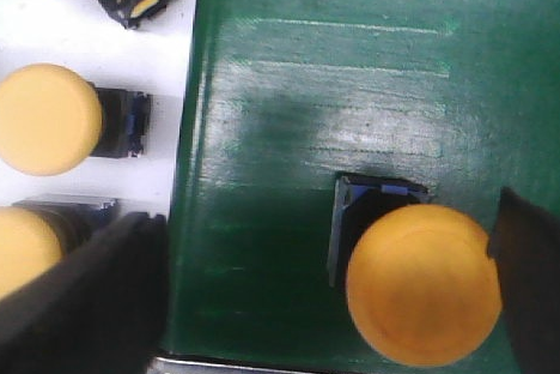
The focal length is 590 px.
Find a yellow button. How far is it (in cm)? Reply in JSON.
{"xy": [422, 283], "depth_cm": 14.3}
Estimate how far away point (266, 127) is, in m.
0.212
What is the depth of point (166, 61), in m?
0.279
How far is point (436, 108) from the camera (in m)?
0.215
